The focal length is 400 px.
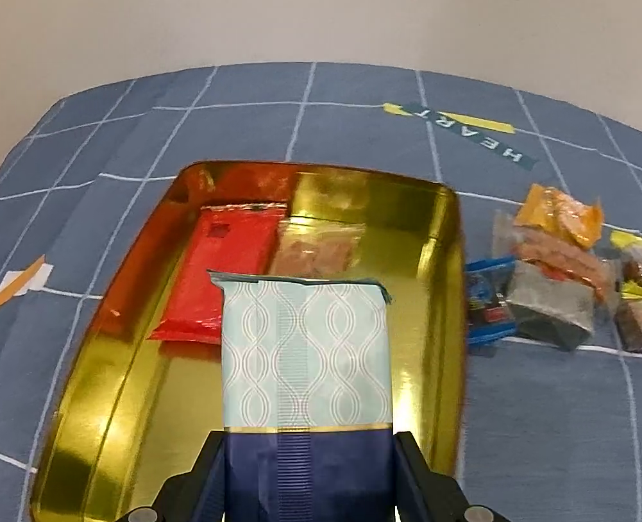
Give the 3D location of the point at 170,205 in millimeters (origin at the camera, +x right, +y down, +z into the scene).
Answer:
(-95, -38, 238)

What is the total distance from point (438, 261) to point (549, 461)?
140 mm

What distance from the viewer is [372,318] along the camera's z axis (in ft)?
0.402

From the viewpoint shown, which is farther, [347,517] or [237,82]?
[237,82]

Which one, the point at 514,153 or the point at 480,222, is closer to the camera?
the point at 480,222

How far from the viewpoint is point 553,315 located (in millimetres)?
197

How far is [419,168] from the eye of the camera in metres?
0.318

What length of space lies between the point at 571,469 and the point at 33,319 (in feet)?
1.192

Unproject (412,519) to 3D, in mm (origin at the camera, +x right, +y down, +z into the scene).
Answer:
(22, 58, 74)

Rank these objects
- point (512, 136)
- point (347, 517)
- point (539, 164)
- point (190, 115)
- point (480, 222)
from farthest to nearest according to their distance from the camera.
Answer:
point (190, 115), point (512, 136), point (539, 164), point (480, 222), point (347, 517)

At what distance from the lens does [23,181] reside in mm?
358

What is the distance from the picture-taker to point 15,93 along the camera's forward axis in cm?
48.9

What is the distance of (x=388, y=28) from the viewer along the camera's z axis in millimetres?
413

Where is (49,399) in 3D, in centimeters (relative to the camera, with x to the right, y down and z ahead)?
(-17.4, 7.9, 19.7)

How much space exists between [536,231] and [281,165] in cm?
17.5

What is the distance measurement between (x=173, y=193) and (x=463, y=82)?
0.374 m

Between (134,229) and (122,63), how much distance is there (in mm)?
351

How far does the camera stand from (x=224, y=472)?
0.097 metres

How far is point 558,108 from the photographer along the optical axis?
0.412 metres

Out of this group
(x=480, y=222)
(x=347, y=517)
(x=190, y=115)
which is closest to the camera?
(x=347, y=517)

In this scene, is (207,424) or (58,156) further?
(58,156)

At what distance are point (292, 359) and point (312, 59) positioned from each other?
450 millimetres

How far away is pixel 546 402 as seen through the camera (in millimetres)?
190
